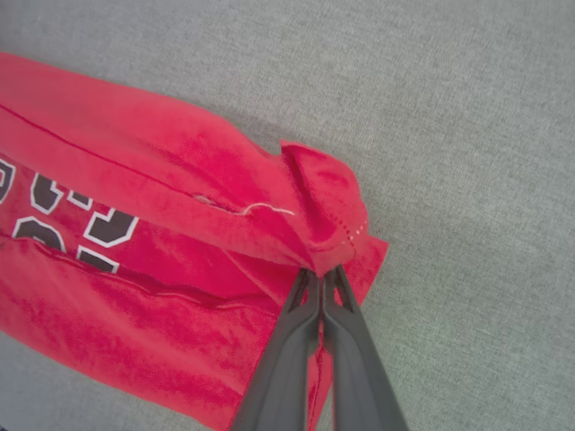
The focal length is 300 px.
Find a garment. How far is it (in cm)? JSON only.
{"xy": [130, 232], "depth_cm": 17.1}
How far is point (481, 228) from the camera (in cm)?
16.5
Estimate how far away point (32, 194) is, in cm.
18.6
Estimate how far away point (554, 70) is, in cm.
17.9
